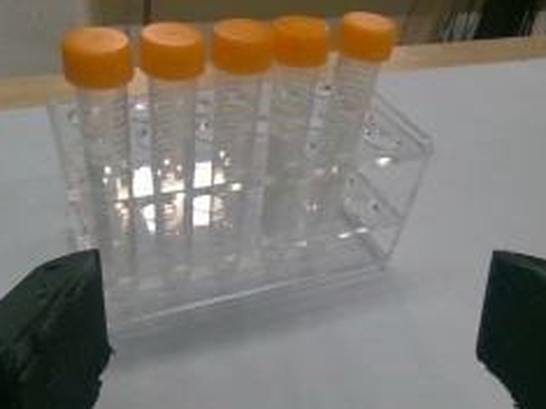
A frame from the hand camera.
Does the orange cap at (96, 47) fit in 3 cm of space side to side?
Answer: yes
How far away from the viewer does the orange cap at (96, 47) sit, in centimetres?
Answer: about 15 cm
